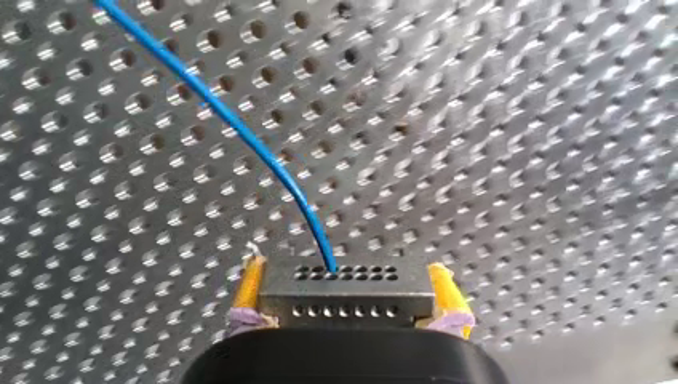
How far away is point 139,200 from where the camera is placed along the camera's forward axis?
231 mm

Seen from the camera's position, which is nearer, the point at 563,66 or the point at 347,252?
the point at 563,66

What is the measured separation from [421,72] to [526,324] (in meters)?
0.162

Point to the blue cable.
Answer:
[240,133]

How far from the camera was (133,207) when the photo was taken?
0.761 feet

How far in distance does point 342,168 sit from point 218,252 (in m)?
0.077

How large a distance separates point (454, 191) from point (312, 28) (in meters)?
0.104

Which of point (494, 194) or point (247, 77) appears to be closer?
point (247, 77)

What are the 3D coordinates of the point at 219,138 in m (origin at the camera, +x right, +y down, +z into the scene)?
(-0.056, -0.031, 0.222)

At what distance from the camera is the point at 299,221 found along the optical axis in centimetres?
24.5

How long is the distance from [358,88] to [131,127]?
4.07 inches

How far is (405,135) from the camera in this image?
22.8 cm

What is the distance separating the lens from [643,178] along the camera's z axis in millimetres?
248

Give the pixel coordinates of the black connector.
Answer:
[344, 287]

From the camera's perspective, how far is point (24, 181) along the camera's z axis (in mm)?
223

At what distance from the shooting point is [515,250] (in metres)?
0.261

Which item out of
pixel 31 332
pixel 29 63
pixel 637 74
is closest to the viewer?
pixel 29 63

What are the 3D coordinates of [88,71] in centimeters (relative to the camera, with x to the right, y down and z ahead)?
(-10.7, -5.7, 20.6)

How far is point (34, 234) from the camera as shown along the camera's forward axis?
234mm
